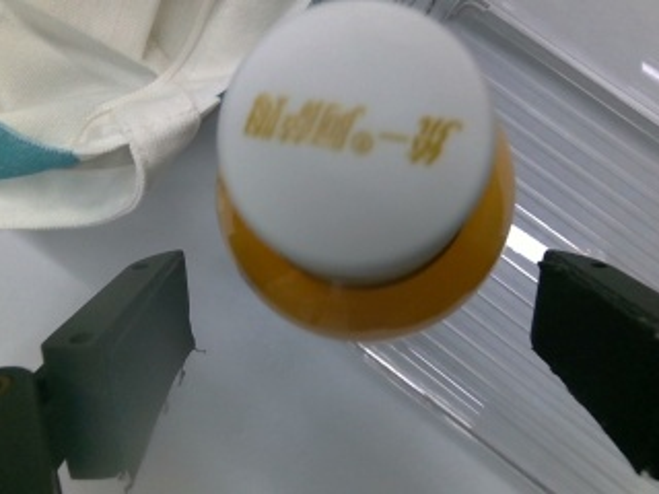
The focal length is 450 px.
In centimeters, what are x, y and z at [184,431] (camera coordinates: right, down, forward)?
(-7.3, 9.3, 22.3)

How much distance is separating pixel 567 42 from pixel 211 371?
232 millimetres

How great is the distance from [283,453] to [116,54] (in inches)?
7.35

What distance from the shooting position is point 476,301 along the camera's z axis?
21.0 cm

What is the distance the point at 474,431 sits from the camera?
0.209 meters

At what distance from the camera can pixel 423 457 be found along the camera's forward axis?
8.32 inches

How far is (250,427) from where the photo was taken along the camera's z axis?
0.719 ft

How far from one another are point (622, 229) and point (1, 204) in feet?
0.857

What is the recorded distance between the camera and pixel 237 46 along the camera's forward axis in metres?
0.148

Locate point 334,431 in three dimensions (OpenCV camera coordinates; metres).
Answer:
(0.002, 0.089, 0.215)

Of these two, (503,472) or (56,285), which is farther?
(56,285)

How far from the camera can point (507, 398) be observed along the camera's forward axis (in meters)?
0.208

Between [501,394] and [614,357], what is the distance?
0.143m

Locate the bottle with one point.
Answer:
(367,175)

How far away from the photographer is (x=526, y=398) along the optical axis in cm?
20.7

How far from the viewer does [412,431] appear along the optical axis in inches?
8.34

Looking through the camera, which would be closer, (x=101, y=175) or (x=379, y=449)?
(x=101, y=175)
